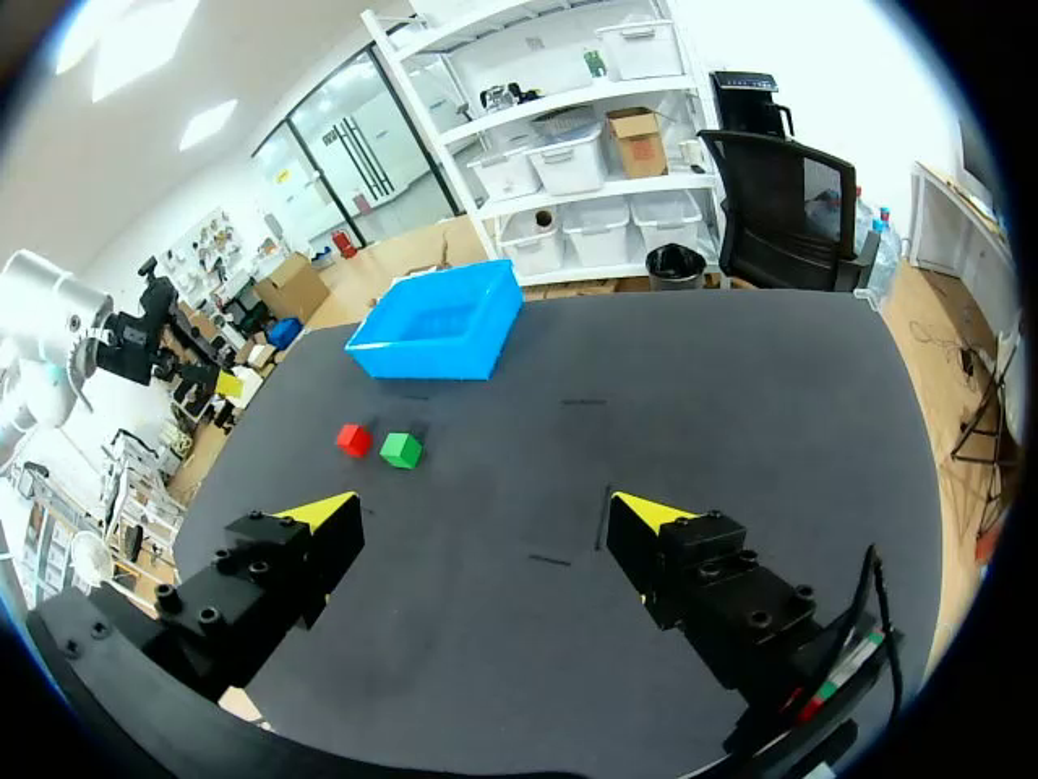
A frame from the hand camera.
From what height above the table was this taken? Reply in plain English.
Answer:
It's 27.4 cm up.
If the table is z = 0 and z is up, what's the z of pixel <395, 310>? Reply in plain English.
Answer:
Its height is 4.3 cm.
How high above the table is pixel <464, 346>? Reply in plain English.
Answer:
It's 6.1 cm up.
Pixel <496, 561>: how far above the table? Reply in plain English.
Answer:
It's 0.0 cm up.
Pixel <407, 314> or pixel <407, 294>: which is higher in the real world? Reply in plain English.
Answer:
Pixel <407, 294> is higher.
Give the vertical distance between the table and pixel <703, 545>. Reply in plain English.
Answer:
Its height is 19.0 cm.
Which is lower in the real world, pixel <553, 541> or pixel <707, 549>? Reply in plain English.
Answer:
It's pixel <553, 541>.
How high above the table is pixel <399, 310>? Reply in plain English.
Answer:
Its height is 3.7 cm.
